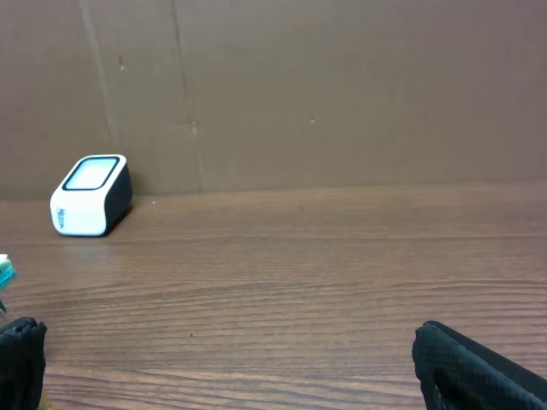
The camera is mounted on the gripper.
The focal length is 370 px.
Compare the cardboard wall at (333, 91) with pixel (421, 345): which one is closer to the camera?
pixel (421, 345)
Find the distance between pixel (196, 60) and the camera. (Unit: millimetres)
approximately 559 millimetres
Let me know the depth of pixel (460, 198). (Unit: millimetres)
approximately 573 millimetres
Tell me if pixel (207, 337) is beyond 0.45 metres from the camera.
no
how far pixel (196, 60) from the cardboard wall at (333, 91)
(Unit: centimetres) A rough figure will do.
approximately 22 centimetres
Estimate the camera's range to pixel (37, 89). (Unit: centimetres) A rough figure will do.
approximately 58 centimetres
